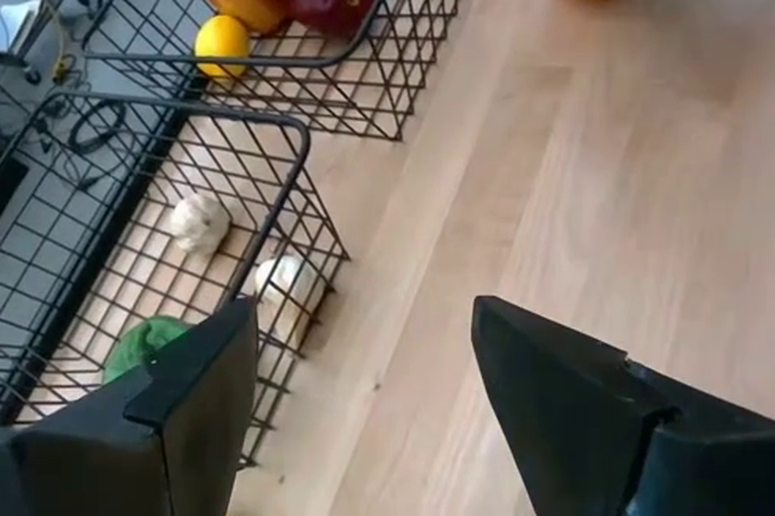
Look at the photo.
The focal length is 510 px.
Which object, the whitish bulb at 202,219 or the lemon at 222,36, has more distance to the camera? That's the lemon.
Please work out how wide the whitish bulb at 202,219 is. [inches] About 1.8 in across.
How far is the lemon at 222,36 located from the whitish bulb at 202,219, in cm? Around 19.4 cm, point to point.
